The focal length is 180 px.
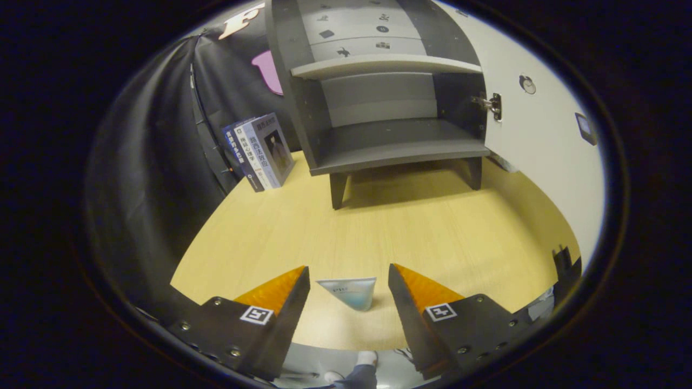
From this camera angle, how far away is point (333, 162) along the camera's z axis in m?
0.318

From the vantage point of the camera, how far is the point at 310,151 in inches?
11.49

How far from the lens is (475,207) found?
0.310 meters

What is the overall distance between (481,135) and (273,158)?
566 millimetres

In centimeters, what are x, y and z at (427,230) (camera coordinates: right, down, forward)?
(14.2, 6.2, 29.9)

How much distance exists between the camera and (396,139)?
35.8 centimetres

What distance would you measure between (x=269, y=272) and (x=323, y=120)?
0.417m

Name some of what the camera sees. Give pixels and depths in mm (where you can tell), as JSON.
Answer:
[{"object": "white door", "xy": [540, 135]}, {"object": "pale wooden table", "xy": [378, 226], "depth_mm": 335}, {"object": "cabinet", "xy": [378, 108], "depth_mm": 476}]

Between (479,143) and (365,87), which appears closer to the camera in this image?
(479,143)

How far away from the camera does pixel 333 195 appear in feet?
1.269

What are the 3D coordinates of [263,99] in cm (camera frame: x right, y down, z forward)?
(-34.8, -47.0, 53.6)

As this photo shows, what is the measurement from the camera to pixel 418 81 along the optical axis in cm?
39.5

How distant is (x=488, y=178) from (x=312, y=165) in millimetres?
452

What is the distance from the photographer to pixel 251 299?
0.269 ft

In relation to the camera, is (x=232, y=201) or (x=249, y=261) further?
(x=232, y=201)

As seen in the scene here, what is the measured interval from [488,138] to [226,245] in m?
0.658

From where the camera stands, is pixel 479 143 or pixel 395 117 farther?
pixel 395 117

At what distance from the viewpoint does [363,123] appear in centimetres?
50.7
